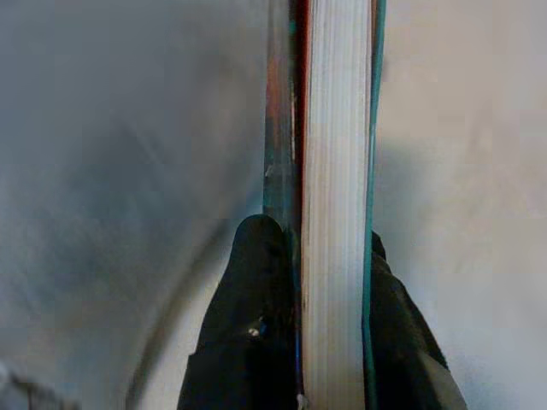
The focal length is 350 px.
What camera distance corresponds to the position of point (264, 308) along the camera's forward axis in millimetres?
63

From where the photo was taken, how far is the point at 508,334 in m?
0.219

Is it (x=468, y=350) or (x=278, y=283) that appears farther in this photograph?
(x=468, y=350)

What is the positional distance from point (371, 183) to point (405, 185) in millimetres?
257

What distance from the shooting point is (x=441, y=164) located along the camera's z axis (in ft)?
1.001

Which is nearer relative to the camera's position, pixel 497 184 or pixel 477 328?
pixel 477 328

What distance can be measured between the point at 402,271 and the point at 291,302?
0.216m

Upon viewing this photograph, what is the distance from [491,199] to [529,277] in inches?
2.59

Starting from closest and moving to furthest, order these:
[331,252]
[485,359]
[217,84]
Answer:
[331,252] < [485,359] < [217,84]

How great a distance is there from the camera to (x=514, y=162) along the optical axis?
28.4 cm

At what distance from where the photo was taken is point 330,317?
0.204 ft

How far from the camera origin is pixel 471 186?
283 millimetres

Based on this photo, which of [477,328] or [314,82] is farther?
[477,328]

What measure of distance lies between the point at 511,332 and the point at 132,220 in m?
0.254

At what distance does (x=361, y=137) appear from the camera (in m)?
0.066

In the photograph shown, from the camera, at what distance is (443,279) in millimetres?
248

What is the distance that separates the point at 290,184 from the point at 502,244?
0.244 meters

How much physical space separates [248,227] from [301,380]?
0.116ft

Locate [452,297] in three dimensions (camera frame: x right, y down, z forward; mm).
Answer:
(125, 66, 239)

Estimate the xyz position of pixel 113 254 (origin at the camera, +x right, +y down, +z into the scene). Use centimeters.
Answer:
(-10.2, 3.4, 22.4)

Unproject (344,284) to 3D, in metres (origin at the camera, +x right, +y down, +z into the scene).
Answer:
(0.013, 0.015, 0.062)

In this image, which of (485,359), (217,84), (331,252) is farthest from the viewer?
(217,84)

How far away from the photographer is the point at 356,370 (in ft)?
0.202
